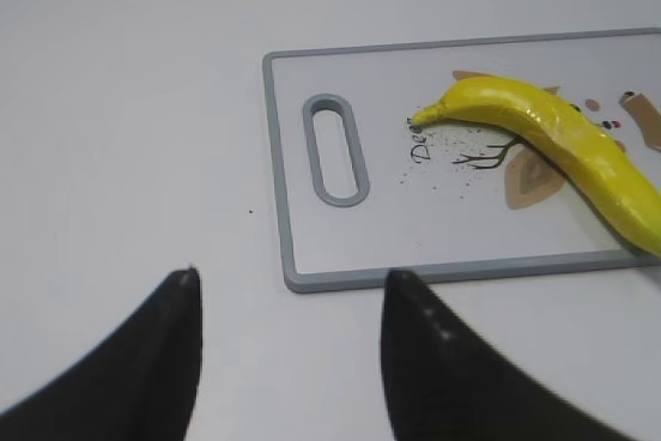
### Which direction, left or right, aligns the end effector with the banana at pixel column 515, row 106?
right

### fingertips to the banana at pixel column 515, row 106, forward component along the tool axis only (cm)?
31.8

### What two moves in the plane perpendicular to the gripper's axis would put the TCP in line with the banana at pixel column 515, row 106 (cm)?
16.7 right, 4.3 down

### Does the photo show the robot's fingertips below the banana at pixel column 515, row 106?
yes

